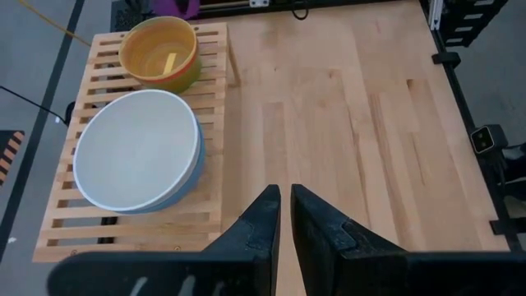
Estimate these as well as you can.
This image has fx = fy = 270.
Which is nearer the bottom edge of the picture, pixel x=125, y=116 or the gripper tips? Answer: The gripper tips
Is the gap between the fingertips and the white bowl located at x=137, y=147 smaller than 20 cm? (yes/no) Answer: No
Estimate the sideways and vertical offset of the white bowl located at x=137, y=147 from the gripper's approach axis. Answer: 18.0 cm left, then 6.0 cm down
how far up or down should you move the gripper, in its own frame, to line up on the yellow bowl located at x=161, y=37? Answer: 8.2 cm up
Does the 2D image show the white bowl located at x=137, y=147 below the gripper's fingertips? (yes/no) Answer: No
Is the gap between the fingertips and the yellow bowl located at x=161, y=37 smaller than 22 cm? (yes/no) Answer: No
